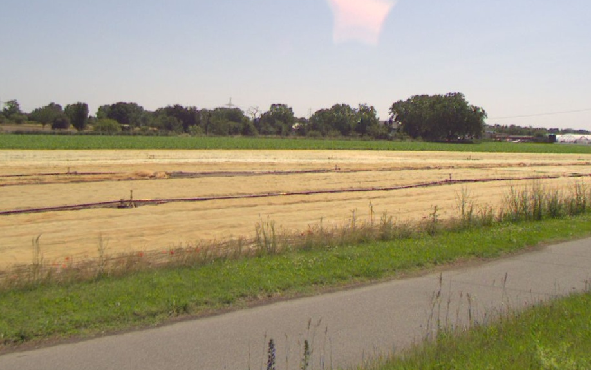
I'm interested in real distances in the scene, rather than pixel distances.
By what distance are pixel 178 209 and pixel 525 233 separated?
9.33 m

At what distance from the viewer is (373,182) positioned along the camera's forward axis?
99.0 feet

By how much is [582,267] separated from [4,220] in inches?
499

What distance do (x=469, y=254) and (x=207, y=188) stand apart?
15.5 m

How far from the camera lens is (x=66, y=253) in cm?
1009

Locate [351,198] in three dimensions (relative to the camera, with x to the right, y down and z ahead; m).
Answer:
(1.97, 0.44, 23.21)

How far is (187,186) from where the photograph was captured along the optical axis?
86.1 feet

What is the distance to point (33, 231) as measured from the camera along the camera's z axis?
13.5m

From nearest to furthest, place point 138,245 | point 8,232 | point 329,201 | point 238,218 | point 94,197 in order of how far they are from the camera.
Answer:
point 138,245
point 8,232
point 238,218
point 94,197
point 329,201

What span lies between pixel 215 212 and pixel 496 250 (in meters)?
7.85

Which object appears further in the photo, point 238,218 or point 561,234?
point 238,218

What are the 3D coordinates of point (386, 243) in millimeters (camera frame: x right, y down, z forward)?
(1571, 972, 11441)

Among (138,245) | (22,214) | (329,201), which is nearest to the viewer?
(138,245)

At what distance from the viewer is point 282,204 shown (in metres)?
19.6

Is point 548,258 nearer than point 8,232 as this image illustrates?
Yes

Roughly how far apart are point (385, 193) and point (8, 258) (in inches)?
676

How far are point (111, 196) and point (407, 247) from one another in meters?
12.6

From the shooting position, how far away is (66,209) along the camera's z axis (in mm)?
18165

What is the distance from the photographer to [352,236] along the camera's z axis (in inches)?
449

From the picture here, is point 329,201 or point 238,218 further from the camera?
point 329,201

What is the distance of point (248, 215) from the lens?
637 inches

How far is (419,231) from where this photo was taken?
509 inches

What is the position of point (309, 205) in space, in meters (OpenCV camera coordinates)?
(0.41, 0.58, 19.53)
